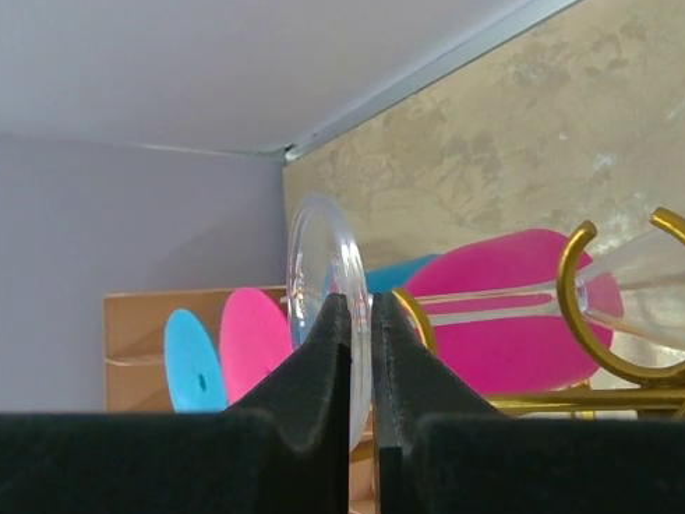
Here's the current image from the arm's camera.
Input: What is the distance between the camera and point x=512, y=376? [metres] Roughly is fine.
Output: Roughly 0.28 metres.
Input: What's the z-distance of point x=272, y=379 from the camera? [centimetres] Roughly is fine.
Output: The camera is 9 centimetres from point x=272, y=379.
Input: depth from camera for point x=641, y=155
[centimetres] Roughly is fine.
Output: 46 centimetres.
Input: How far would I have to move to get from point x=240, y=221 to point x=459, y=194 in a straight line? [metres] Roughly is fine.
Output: It's about 0.43 metres.
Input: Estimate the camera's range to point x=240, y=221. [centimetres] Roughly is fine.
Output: Roughly 95 centimetres.
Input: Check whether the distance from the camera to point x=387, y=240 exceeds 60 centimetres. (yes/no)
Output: Yes.
